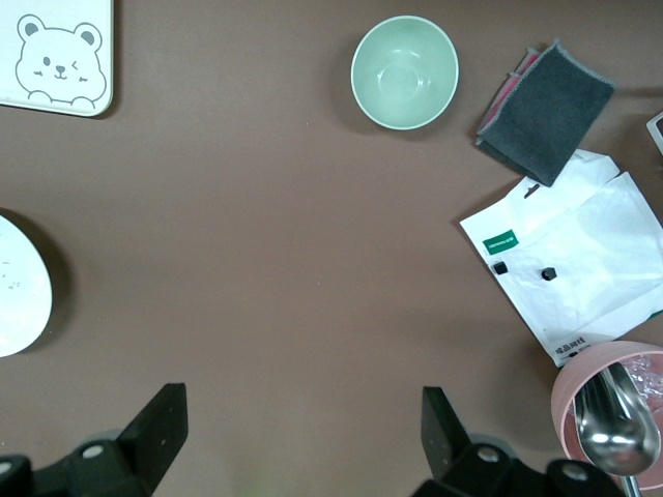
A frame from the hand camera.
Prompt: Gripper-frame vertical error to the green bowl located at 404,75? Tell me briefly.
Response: Move 9.2 inches up.

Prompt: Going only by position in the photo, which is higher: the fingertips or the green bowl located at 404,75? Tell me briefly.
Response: In the photo, the green bowl located at 404,75 appears higher than the fingertips.

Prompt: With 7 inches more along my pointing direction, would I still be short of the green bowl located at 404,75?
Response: Yes.

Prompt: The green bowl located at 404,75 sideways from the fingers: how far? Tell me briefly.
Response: 3.9 inches right.

